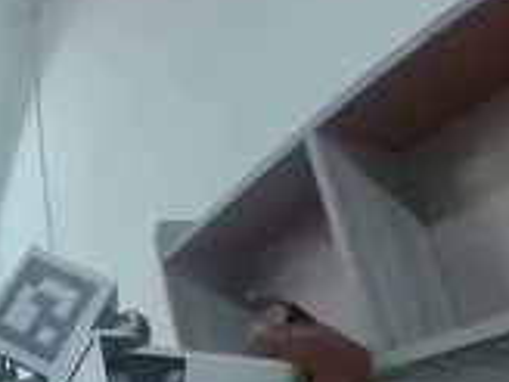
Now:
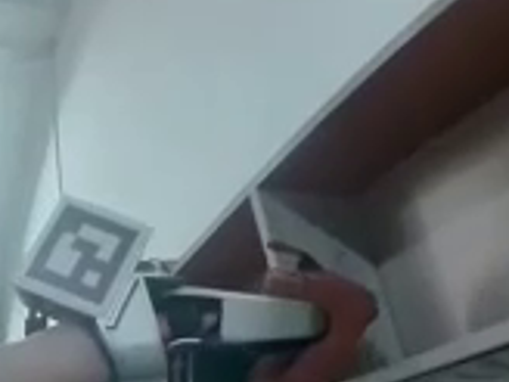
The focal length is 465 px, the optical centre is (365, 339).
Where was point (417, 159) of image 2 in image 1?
[479, 117]
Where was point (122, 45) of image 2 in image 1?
[121, 5]
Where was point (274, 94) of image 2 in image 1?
[306, 50]
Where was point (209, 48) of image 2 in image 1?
[227, 3]
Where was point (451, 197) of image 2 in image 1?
out of view
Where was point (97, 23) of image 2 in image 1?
out of view
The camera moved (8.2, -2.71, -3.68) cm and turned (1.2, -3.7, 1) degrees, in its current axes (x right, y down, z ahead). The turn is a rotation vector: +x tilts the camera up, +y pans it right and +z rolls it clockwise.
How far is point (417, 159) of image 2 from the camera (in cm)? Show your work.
Same point in image 1: (479, 117)
Lens distortion: too large to triangulate
Depth by eye ≈ 45.7 cm
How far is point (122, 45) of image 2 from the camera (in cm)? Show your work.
Same point in image 1: (121, 5)
Lens distortion: too large to triangulate
Depth by eye ≈ 105.9 cm
